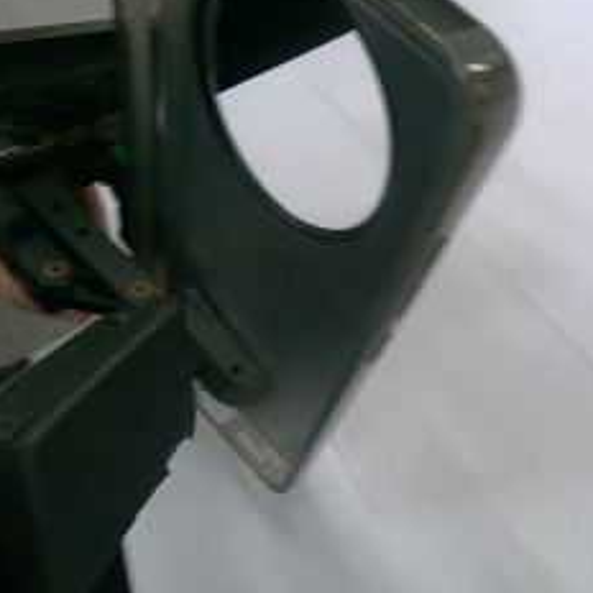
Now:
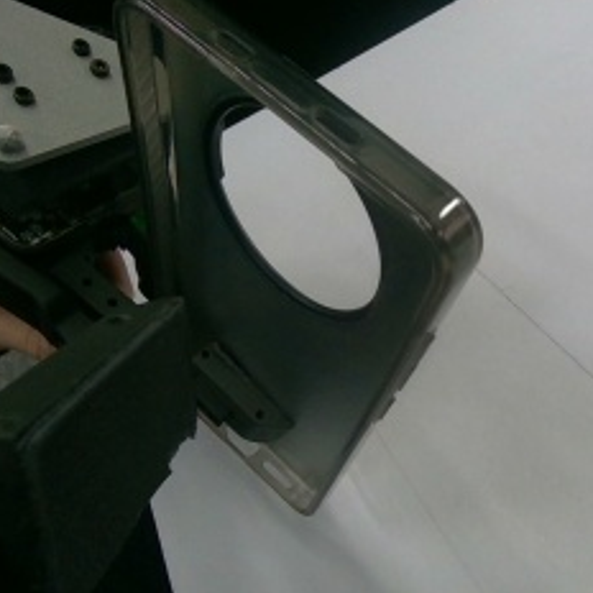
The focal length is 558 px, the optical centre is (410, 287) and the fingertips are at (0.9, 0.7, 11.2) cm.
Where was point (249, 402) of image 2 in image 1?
[225, 356]
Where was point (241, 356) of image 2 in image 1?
[220, 303]
